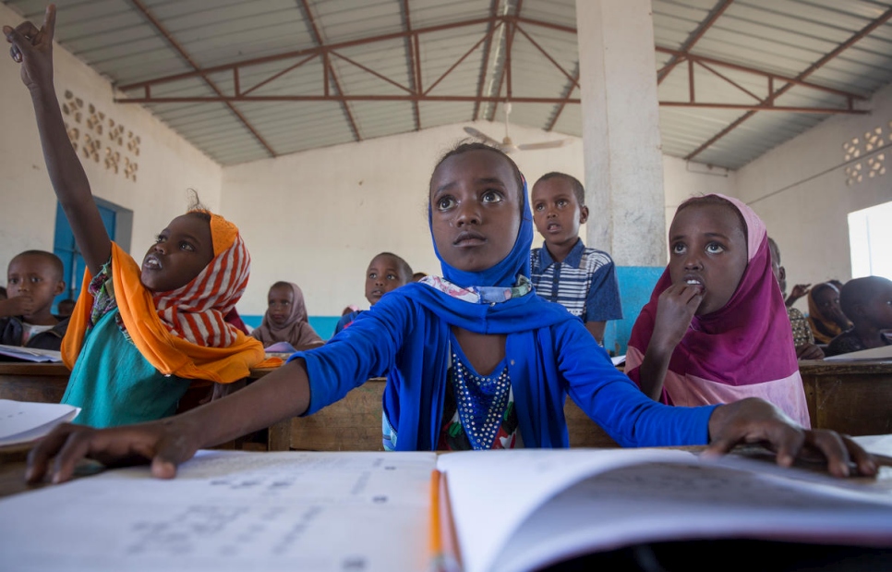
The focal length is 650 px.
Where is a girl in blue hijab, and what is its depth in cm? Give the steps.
Pixel: (461, 358)
Edges: (34, 455), (868, 455)
Span in pixels = 868 - 34 = 834 px
Physical span ≈ 95.4 cm
Depth = focal length × physical span / span in pixels = 650 × 95.4 / 834 = 74.4 cm
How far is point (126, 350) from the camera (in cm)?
105.1
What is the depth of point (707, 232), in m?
0.927
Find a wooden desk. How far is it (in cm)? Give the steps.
Pixel: (366, 423)
Edges: (277, 423), (618, 445)
Span in pixels = √((618 - 277)² + (445 - 423)²) = 342 px
Physical span ≈ 58.5 cm
Depth = focal length × physical span / span in pixels = 650 × 58.5 / 342 = 111.2 cm
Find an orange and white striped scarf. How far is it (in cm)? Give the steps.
Pixel: (182, 314)
Edges: (71, 318), (280, 360)
Span in pixels = √((280 - 71)² + (360 - 318)²) = 213 px
Physical span ≈ 35.7 cm
Depth = focal length × physical span / span in pixels = 650 × 35.7 / 213 = 108.9 cm
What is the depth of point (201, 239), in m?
1.116
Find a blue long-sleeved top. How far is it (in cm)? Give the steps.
Pixel: (532, 377)
Edges: (295, 355), (709, 414)
Span in pixels = √((709 - 295)² + (414 - 355)²) = 418 px
Physical span ≈ 47.2 cm
Depth = focal length × physical span / span in pixels = 650 × 47.2 / 418 = 73.4 cm
